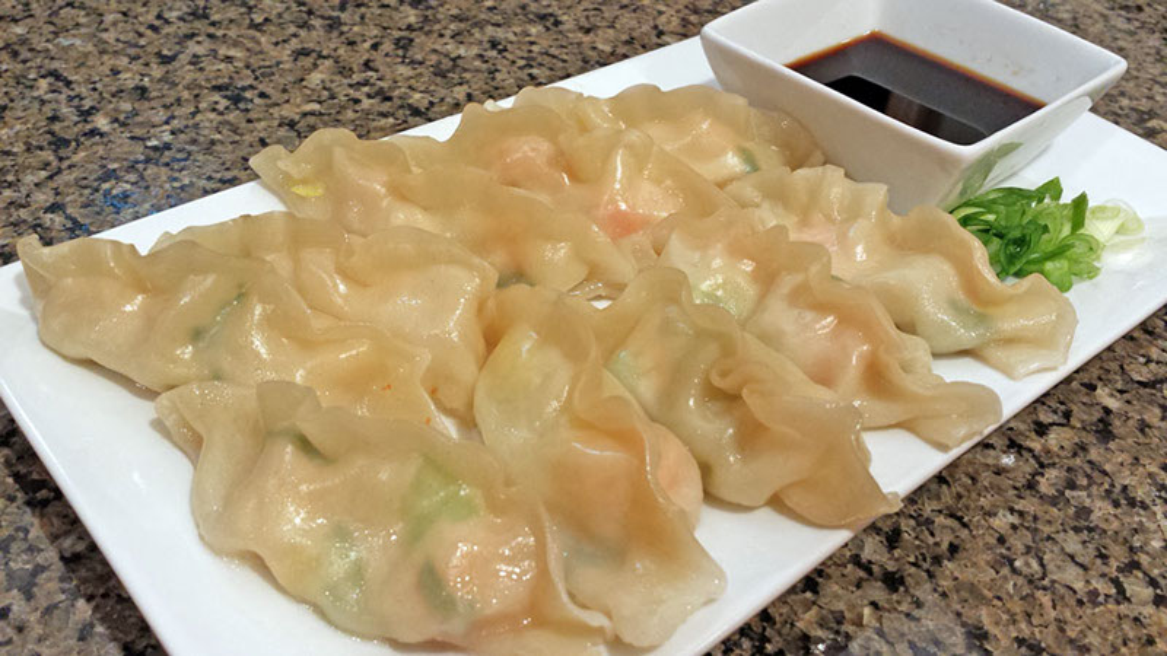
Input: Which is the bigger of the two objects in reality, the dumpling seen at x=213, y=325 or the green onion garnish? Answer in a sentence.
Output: The dumpling is the larger one.
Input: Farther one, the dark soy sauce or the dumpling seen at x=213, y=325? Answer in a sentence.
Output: The dark soy sauce lies farther out.
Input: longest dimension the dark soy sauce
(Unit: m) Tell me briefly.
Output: Maybe 0.070 meters.
